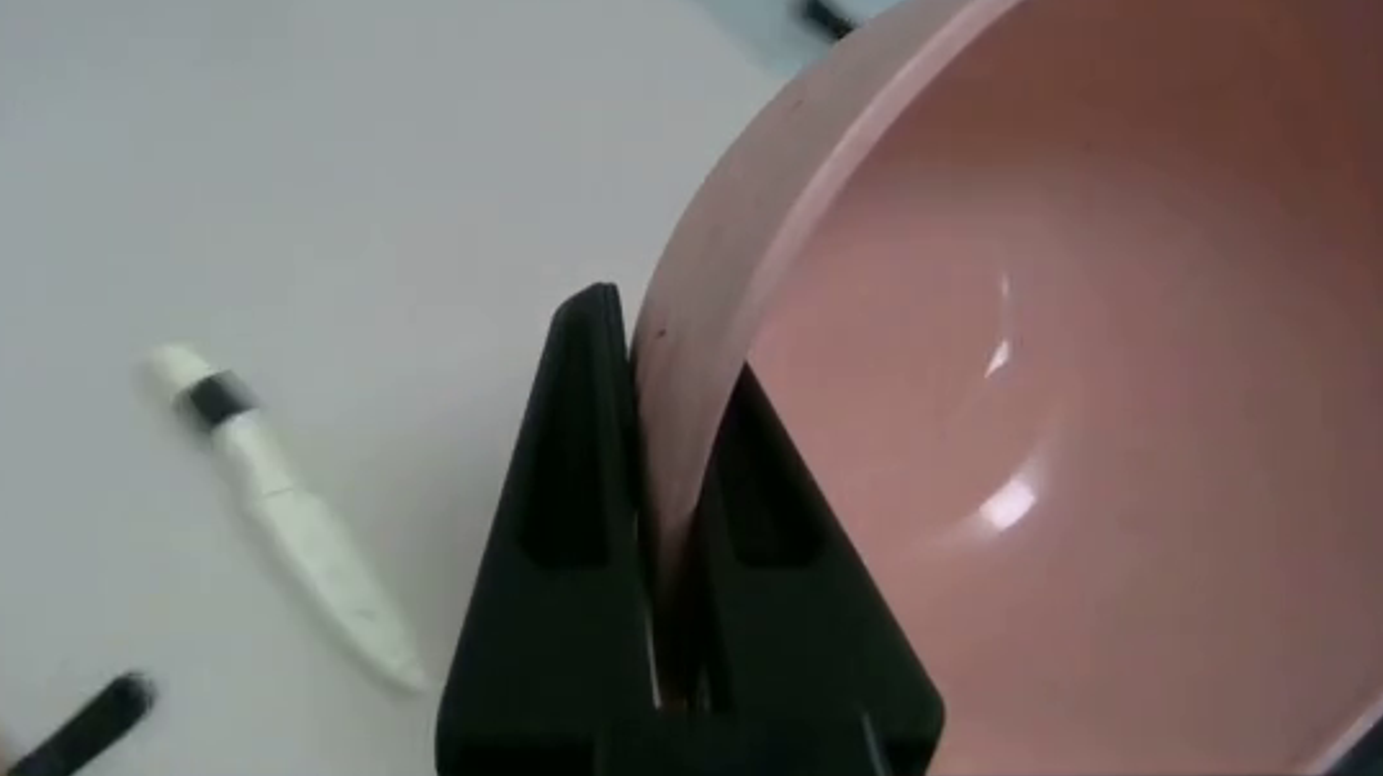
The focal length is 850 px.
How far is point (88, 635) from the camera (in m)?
0.340
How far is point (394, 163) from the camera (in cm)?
54.7
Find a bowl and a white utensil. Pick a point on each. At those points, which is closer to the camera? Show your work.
Bowl: at (1047, 358), depth ≈ 15.6 cm
White utensil: at (284, 512), depth ≈ 38.1 cm
Comparison: 15.6 < 38.1
Answer: bowl
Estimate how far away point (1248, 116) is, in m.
0.128
